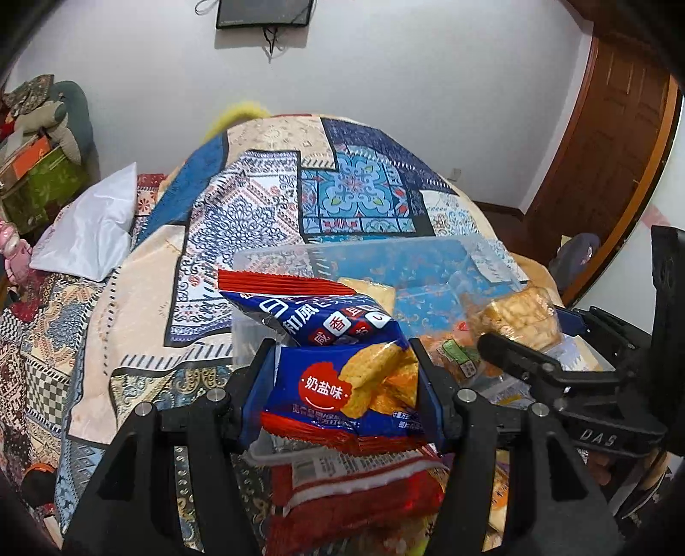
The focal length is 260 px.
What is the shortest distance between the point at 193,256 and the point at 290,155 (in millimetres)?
230

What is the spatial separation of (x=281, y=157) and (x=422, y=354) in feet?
1.31

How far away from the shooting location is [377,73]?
3.237 ft

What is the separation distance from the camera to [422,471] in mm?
120

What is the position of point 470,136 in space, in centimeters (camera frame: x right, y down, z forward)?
(78.6, -86.3, 132.7)

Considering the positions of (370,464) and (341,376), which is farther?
(370,464)

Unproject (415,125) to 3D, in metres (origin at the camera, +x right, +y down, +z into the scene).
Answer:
(0.401, -0.830, 1.244)

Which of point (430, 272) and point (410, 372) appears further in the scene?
point (430, 272)

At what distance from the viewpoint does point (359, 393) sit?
92 mm

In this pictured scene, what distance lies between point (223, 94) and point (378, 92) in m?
0.75

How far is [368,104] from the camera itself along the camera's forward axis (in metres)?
1.12

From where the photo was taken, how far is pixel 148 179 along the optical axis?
0.57 metres

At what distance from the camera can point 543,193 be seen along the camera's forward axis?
1559mm

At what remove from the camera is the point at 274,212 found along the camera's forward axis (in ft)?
1.24

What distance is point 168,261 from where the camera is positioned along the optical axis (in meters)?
0.28

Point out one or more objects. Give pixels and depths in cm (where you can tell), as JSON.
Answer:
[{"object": "patterned patchwork quilt", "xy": [351, 188], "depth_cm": 43.3}, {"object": "white pillow", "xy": [94, 222]}, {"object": "clear plastic bin", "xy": [274, 256]}, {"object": "wooden door", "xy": [608, 141]}]

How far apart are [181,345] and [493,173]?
2.00 metres

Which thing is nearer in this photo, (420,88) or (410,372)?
(410,372)
